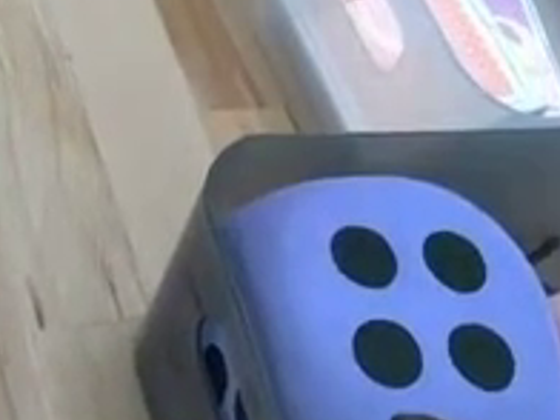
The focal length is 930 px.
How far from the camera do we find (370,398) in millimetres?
212

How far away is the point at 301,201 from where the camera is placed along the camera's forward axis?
0.779 ft

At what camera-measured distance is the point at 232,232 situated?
233 mm

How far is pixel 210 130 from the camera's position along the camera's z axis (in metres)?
0.351

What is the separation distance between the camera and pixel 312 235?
23.2 centimetres

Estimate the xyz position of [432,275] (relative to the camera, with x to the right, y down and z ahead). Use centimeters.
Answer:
(3.6, 1.6, 24.0)

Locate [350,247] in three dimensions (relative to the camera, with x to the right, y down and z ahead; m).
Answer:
(0.016, 0.009, 0.234)

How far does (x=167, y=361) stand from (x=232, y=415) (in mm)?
41

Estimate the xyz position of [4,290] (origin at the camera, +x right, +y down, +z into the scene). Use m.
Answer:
(-0.085, 0.024, 0.278)

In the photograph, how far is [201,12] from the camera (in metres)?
0.384

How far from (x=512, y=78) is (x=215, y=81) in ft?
0.344

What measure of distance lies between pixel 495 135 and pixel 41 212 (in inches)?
5.46

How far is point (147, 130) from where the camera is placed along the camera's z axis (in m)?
0.338

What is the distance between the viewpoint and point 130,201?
318 mm

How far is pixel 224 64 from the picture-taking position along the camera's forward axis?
0.373 metres

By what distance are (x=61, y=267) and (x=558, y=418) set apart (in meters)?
0.149

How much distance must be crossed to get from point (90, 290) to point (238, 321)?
8.7 cm
